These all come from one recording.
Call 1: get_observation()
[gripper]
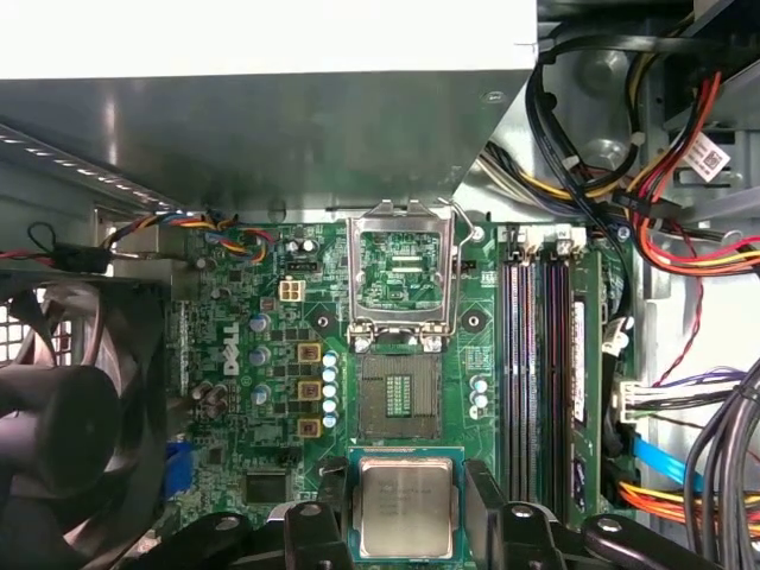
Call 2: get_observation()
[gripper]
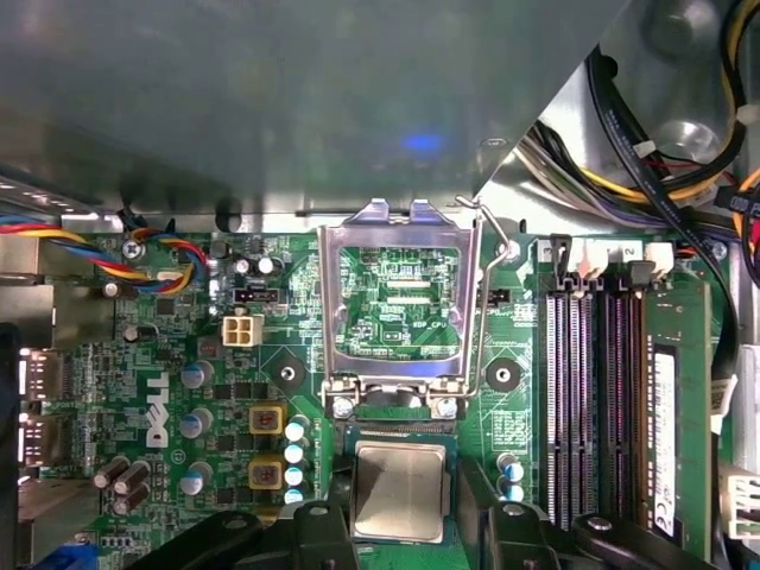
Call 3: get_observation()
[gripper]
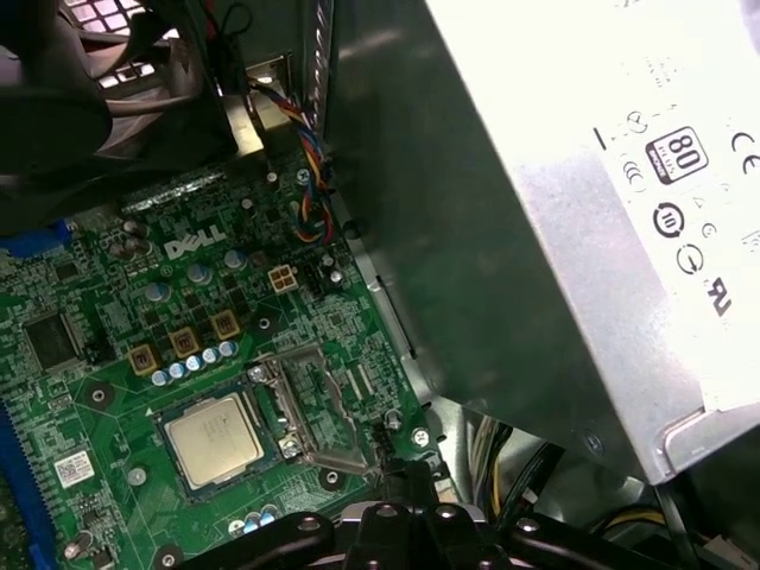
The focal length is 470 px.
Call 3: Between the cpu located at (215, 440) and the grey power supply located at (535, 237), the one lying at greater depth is the cpu.
